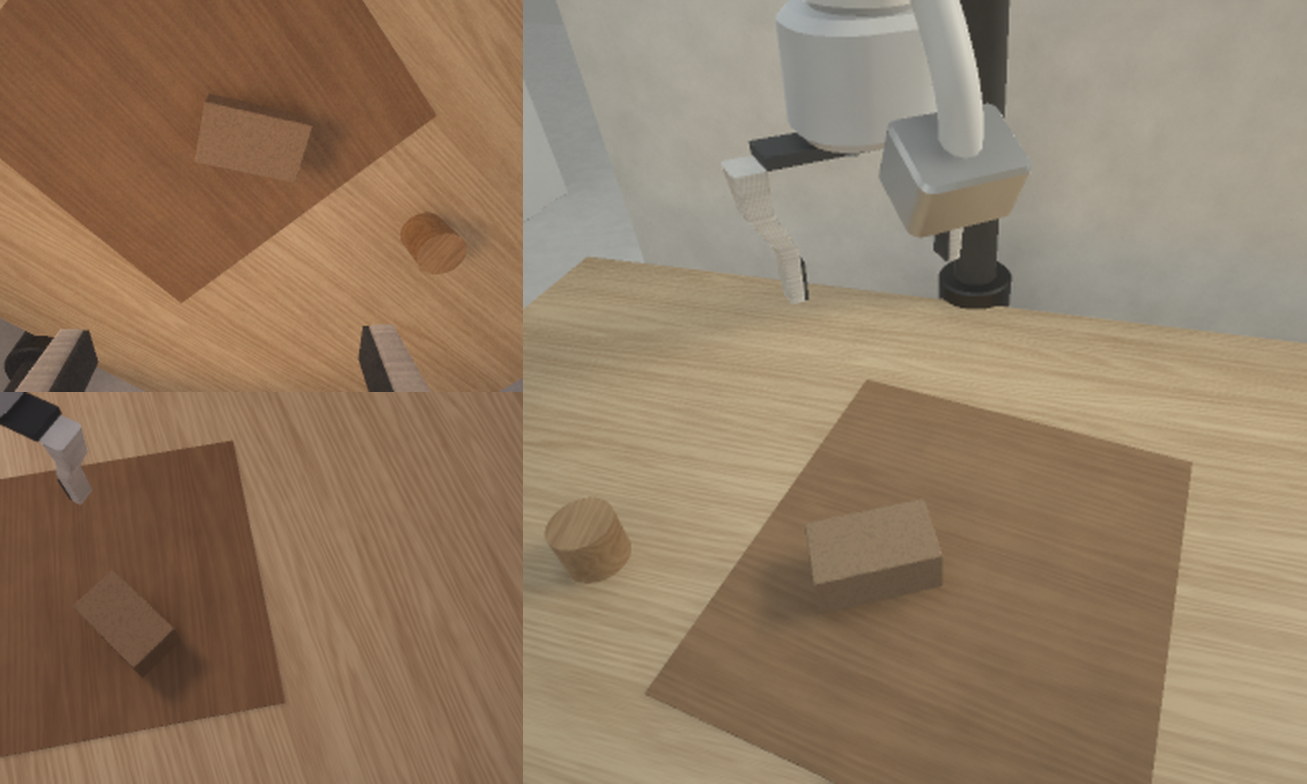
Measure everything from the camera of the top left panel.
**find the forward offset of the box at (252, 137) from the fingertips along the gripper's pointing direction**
About 23.3 cm.

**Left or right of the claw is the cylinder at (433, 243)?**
From what I can see, right.

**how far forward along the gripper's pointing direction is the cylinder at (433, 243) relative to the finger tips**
23.7 cm ahead.

